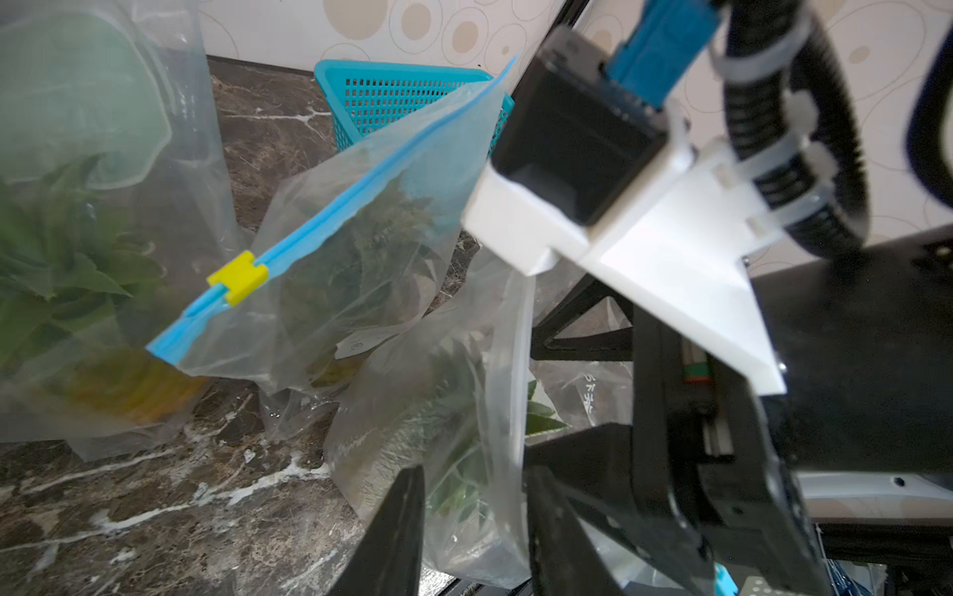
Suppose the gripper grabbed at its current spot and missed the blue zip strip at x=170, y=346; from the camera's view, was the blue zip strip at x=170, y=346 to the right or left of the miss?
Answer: Left.
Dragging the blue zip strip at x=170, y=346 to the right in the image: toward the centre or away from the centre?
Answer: Toward the centre.
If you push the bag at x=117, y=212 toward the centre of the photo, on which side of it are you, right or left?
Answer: Left.
